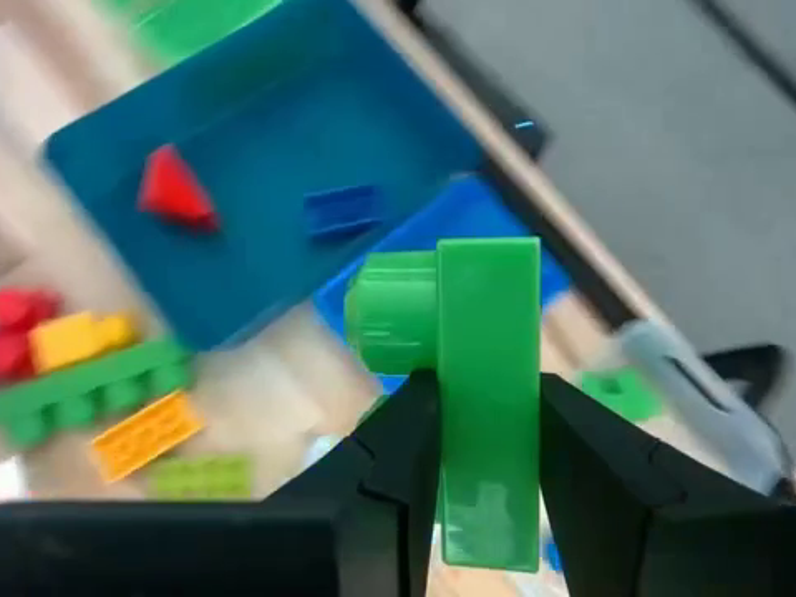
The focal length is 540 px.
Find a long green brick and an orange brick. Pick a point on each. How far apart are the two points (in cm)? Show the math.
Long green brick: at (106, 387), depth ≈ 36.4 cm
Orange brick: at (161, 425), depth ≈ 37.1 cm
Difference across the image ≈ 4.4 cm
Depth difference = 37.1 − 36.4 = 0.7 cm
Distance = √(difference across the image² + depth difference²) = √(4.4² + 0.7²) = 4.5 cm
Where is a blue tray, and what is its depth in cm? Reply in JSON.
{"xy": [297, 113], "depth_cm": 46.1}
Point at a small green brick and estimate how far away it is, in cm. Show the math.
Location: (209, 478)
Edge pixels: (151, 478), (251, 478)
Span in the image = 251 − 151 = 100 px
Physical span ≈ 6.7 cm
Depth = focal length × physical span / span in the image = 540 × 6.7 / 100 = 36.2 cm
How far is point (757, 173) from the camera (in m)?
1.559
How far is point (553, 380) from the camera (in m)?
0.101
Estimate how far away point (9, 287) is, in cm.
39.5
